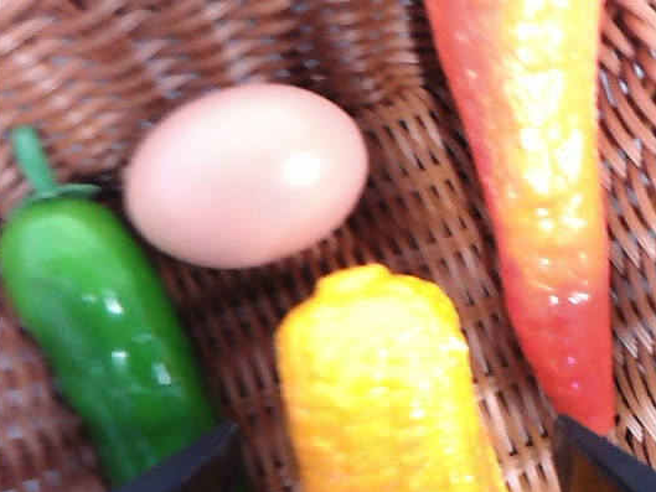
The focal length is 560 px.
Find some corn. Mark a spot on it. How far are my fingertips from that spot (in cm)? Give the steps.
Where the fingertips would meet: pixel (403, 433), depth ≈ 12.3 cm
Corn: pixel (390, 434), depth ≈ 11.3 cm
Ahead = object depth - fingertip depth = 11.3 - 12.3 = -1.0 cm
Right of the fingertips ≈ -0.3 cm
Down from the fingertips ≈ -0.2 cm
Total distance = √(ahead² + right² + down²) = √((-1.0)² + (-0.3)² + (-0.2)²) = 1.1 cm
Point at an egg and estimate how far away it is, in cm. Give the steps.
Pixel: (247, 174)
Edges: (125, 208), (365, 145)
Span in pixels = √((365 - 125)² + (208 - 145)²) = 248 px
Real span ≈ 6.1 cm
Depth = focal length · real span / span in pixels = 560 · 6.1 / 248 = 13.8 cm
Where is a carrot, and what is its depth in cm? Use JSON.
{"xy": [538, 198], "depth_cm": 12.9}
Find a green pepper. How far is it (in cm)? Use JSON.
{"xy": [98, 322], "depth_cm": 13.2}
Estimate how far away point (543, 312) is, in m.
0.14
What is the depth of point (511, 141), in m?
0.12
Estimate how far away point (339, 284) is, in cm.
11.9
